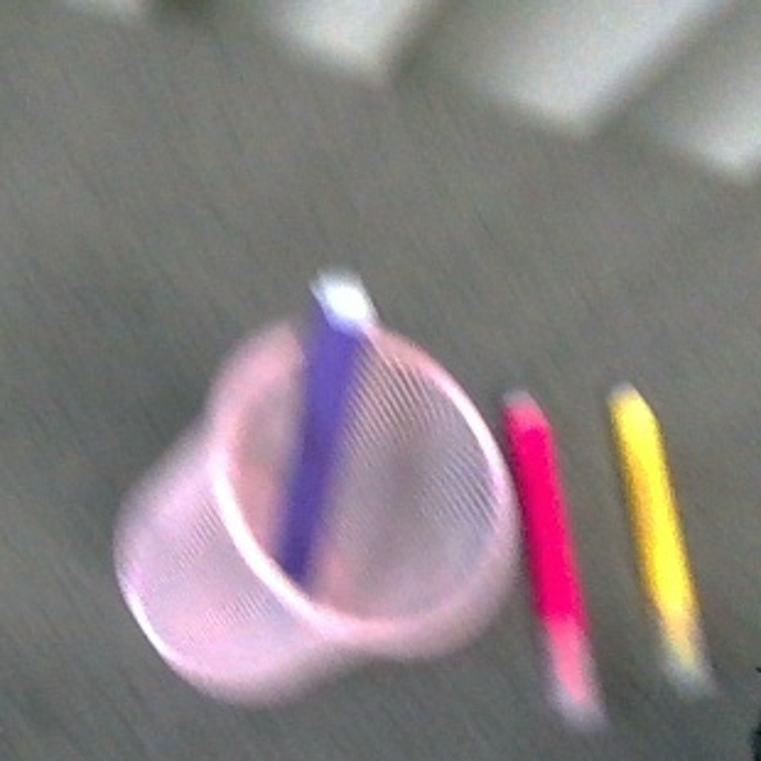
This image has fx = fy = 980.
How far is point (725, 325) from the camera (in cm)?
51.6
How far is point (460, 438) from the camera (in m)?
0.274
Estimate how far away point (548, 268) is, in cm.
47.3
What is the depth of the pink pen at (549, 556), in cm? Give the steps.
Actual span ≈ 14.2 cm
Edge pixels: (520, 394), (580, 725)
Span in pixels = √((580 − 520)² + (725 − 394)²) = 336 px
Depth = focal length × actual span ÷ span in pixels = 980 × 14.2 ÷ 336 = 41.4 cm
